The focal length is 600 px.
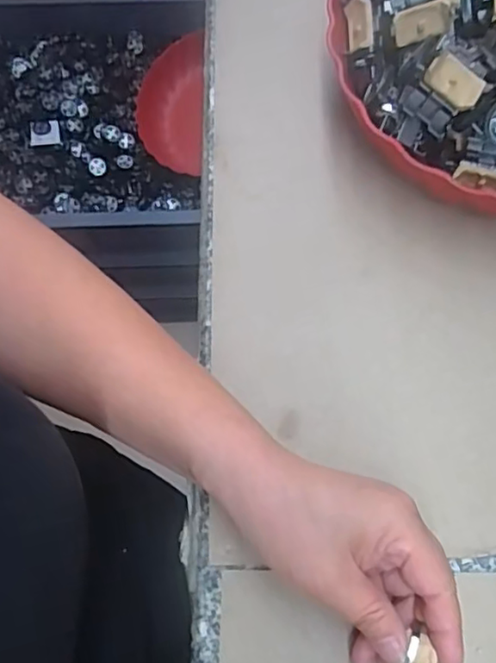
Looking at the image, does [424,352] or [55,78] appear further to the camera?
[55,78]

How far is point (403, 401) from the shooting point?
34.3 cm

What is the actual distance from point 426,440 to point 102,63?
968mm

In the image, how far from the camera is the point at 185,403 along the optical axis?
0.953ft

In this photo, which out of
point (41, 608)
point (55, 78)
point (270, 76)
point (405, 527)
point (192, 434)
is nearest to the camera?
point (41, 608)

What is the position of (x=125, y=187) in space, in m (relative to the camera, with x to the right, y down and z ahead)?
(-0.197, -0.228, 1.025)

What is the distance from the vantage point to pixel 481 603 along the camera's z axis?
300 millimetres

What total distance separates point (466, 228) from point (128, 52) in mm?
891

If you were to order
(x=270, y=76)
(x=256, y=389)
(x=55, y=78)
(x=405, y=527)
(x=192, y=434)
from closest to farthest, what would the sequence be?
(x=405, y=527) < (x=192, y=434) < (x=256, y=389) < (x=270, y=76) < (x=55, y=78)

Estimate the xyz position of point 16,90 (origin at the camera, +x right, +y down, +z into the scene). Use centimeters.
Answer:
(-37.8, -38.9, 106.5)

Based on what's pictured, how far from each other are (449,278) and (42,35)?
0.994 m

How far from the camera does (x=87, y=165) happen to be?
1026mm

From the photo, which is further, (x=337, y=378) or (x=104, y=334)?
(x=337, y=378)

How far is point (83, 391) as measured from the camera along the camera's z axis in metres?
0.311

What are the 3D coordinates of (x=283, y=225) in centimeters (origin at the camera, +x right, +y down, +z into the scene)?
(2.4, -6.5, 39.2)

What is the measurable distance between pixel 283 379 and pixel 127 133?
2.678 feet

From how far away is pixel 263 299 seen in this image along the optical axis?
37.2cm

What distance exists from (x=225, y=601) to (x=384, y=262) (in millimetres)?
218

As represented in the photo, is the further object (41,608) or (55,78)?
(55,78)

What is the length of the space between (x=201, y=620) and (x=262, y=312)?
0.177 metres

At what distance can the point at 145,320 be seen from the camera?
1.037 ft

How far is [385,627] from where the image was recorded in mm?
260

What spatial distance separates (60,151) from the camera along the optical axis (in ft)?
3.341
